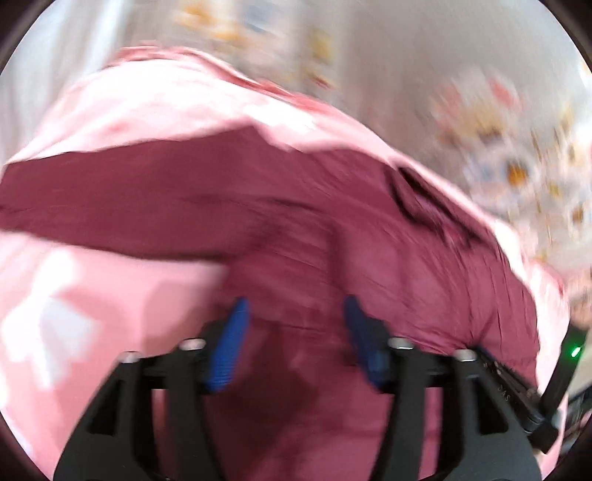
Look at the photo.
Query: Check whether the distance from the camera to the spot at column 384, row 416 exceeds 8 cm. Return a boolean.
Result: true
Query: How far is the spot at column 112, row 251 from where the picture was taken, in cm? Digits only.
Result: 13.3
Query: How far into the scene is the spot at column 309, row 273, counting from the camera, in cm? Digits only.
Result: 16.7
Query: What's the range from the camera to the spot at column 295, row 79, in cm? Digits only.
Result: 36.1
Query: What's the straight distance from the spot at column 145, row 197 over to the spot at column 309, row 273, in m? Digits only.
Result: 0.152
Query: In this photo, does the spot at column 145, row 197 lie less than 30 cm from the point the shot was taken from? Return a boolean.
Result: true
